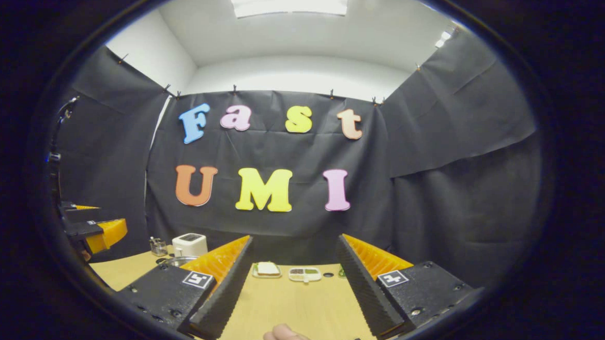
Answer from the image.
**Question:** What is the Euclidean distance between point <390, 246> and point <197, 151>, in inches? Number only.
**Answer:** 61.8

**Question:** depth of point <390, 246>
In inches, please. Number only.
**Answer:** 36.6

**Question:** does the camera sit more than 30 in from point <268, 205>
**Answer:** Yep.

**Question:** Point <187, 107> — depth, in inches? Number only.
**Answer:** 41.7

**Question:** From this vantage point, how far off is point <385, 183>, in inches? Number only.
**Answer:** 42.5

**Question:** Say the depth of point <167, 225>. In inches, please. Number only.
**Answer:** 31.0

